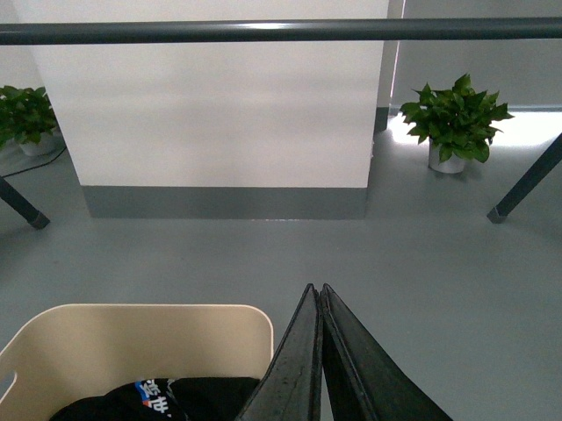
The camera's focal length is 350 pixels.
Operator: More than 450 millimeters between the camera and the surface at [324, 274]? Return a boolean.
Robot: true
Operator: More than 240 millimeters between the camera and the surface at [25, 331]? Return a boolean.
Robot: true
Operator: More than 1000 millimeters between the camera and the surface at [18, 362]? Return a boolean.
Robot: false
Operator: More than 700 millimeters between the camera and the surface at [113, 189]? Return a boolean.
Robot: true
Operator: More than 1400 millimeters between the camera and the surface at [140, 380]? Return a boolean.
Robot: false
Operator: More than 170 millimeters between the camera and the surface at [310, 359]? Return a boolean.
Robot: false
